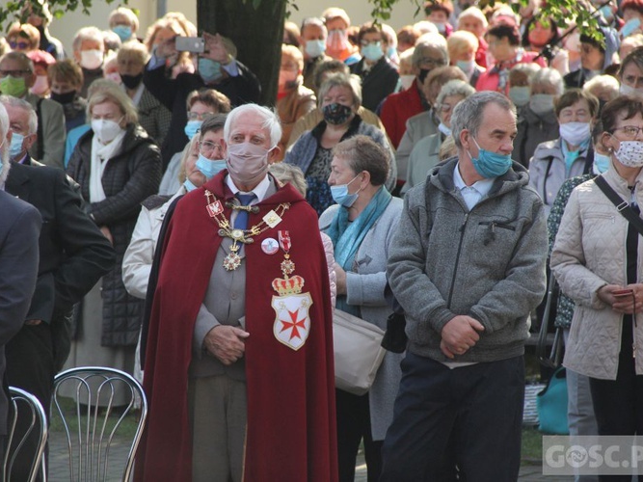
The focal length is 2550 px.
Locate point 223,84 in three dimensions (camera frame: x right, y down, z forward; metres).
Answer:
(-0.75, -1.20, 19.54)

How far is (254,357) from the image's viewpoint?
34.1 ft

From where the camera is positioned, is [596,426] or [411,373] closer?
[411,373]

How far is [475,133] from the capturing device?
37.6ft

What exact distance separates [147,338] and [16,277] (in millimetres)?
1423

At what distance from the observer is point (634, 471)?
12.8 m

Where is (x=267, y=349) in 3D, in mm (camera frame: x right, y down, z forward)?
(-221, 443, 10429)

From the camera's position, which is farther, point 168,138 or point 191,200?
point 168,138

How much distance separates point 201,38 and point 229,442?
9.60m

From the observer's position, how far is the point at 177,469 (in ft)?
34.2

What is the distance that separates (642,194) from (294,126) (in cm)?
751

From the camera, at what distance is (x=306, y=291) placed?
34.8ft

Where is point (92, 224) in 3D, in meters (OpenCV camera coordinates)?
(-1.10, -0.08, 12.22)

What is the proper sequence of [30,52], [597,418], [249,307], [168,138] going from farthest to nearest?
[30,52]
[168,138]
[597,418]
[249,307]

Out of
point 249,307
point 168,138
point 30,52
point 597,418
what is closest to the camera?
point 249,307

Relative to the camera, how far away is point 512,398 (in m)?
11.2

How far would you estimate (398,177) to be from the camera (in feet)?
68.1

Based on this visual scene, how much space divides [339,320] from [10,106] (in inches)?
99.3

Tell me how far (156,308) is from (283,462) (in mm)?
873

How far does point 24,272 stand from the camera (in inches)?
375

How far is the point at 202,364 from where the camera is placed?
1061 centimetres

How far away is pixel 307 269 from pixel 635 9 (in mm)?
20470

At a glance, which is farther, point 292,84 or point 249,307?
point 292,84
